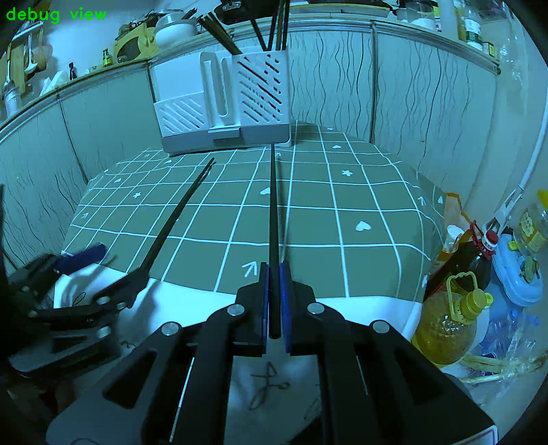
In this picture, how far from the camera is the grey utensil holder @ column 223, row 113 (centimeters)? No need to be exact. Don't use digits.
Thirty-one centimetres
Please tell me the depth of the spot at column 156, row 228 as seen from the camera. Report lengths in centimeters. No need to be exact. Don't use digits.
Twenty centimetres
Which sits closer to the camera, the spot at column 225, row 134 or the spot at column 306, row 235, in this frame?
The spot at column 306, row 235
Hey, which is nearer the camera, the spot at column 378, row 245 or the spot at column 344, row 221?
The spot at column 378, row 245
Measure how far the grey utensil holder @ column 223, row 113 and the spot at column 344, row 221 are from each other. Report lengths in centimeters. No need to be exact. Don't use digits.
Twenty-six centimetres
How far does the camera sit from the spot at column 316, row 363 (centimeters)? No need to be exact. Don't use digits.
Ten centimetres
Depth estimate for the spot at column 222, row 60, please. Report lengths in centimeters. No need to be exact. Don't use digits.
Twenty-five centimetres
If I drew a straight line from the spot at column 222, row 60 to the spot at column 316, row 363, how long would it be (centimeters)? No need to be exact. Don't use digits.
Thirty-seven centimetres
